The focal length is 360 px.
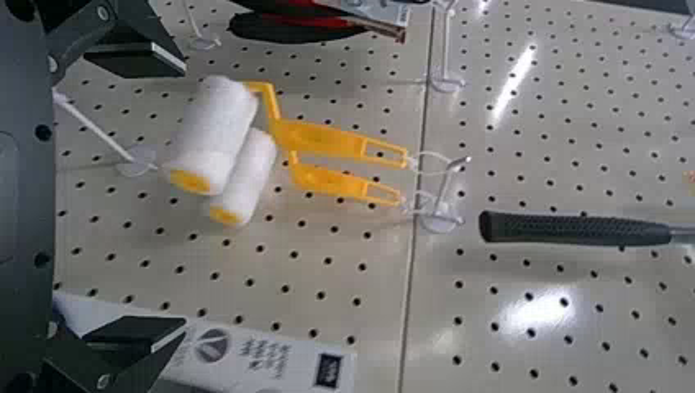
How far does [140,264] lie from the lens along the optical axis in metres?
0.288

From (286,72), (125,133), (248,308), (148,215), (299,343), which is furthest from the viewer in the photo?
(286,72)

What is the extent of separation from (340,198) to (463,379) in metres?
0.175

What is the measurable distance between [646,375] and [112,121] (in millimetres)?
515

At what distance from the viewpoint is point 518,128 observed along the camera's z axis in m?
0.377

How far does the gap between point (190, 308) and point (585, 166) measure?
38.9 cm

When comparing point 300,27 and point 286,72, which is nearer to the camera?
point 300,27

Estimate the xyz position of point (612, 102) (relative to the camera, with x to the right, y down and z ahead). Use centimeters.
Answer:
(29.6, -10.6, 40.3)

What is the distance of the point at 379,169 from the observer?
0.346 metres

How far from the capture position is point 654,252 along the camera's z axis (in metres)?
0.318

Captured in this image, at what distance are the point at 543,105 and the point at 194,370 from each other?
16.16 inches

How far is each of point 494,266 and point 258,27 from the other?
0.290 meters

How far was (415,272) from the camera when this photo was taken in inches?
11.71

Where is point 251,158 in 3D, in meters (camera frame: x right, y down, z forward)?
(-0.081, -0.030, 0.285)

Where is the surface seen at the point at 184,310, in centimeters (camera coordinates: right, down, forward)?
(-13.0, 8.9, 27.3)

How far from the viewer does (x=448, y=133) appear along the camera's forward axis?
369 millimetres

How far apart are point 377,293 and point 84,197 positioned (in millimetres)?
272

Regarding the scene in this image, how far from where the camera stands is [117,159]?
0.333 m

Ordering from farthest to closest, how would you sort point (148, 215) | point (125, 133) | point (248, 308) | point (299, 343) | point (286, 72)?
1. point (286, 72)
2. point (125, 133)
3. point (148, 215)
4. point (248, 308)
5. point (299, 343)

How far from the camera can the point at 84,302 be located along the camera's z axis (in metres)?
0.193

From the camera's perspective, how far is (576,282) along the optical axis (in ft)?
0.981

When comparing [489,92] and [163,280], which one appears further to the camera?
[489,92]

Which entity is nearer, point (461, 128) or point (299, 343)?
point (299, 343)
